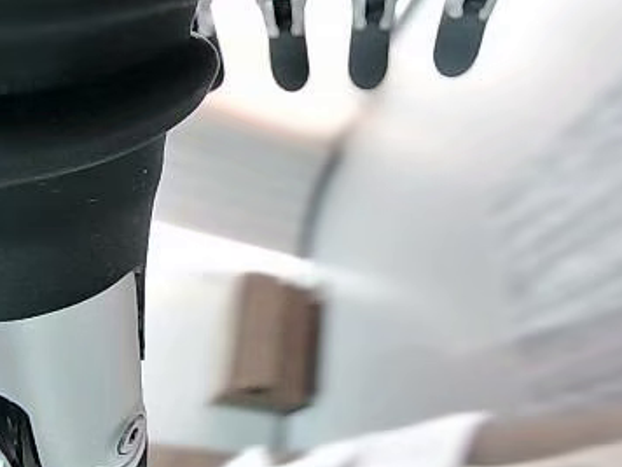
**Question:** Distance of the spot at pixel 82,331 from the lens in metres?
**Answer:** 0.099m.

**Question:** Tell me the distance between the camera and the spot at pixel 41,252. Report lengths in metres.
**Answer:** 0.076m.

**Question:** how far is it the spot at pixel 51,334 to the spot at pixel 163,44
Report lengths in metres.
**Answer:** 0.056m.

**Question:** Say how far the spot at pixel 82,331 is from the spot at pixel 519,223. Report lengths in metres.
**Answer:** 1.175m.

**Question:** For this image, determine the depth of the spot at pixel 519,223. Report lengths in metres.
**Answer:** 1.169m.

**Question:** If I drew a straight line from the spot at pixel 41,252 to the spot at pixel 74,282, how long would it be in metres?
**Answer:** 0.011m.

